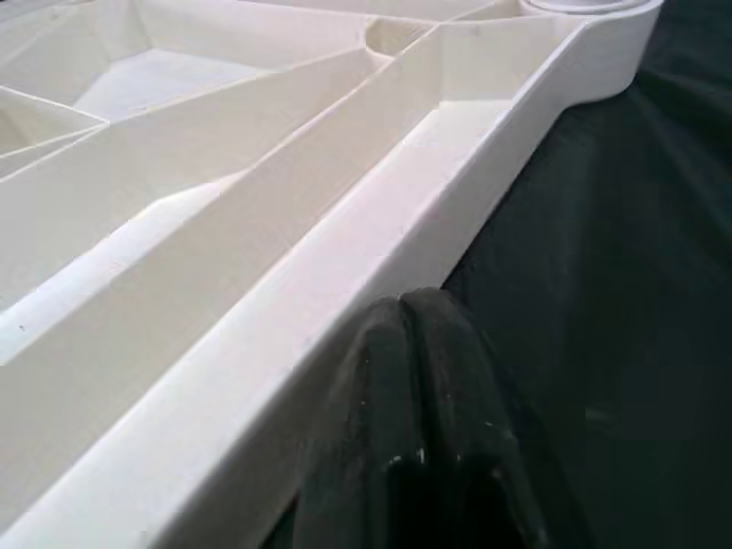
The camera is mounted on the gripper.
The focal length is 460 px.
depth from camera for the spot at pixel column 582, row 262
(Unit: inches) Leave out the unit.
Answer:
5.3
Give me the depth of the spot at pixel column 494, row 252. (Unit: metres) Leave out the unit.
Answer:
0.140
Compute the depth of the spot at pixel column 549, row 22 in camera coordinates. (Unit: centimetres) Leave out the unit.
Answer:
16.9
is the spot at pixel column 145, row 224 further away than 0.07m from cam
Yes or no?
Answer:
Yes.
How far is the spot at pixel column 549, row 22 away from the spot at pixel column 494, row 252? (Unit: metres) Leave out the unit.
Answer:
0.094
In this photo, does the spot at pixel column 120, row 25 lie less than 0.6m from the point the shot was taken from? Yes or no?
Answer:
Yes.
